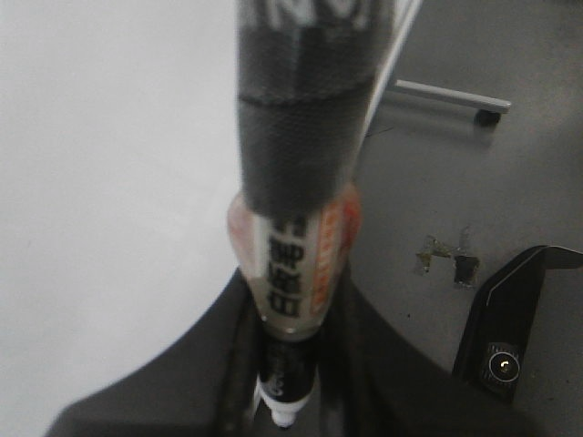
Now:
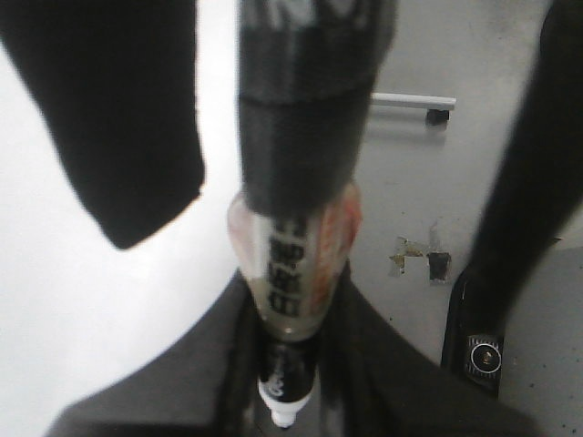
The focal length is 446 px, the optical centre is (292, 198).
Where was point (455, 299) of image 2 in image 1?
[479, 304]
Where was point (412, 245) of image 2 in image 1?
[440, 245]
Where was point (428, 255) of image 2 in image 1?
[456, 257]
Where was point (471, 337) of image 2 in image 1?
[491, 344]
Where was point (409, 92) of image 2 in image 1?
[461, 89]
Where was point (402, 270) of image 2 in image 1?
[426, 269]
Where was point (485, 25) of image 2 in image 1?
[552, 31]
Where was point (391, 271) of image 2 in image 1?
[414, 269]
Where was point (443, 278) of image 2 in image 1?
[468, 282]
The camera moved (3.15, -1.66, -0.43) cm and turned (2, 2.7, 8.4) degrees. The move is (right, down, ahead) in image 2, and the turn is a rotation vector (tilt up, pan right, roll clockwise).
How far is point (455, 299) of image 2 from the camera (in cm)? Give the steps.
Same point in image 1: (479, 304)
Lens distortion: small
With the camera's turn undone = (479, 304) rotated by (-2, -2.7, -8.4) degrees = (470, 292)
Disparity in x = 470 − 455 = 15 px
Pixels from centre = 470 − 292 = 178 px
Depth = (focal length × move right − pixels from centre × move ahead) / disparity = (446 × 3.15 − 178 × (-0.43)) / 15 = (1404.9 − (-76.54)) / 15 = 1481.44 / 15 = 98.8 cm
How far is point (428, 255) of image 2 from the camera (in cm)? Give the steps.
Same point in image 1: (456, 257)
Lens distortion: small
With the camera's turn undone = (456, 257) rotated by (-2, -2.7, -8.4) degrees = (441, 249)
Disparity in x = 441 − 428 = 13 px
Pixels from centre = 441 − 292 = 149 px
Depth = (focal length × move right − pixels from centre × move ahead) / disparity = (446 × 3.15 − 149 × (-0.43)) / 13 = (1404.9 − (-64.07)) / 13 = 1468.97 / 13 = 113.0 cm
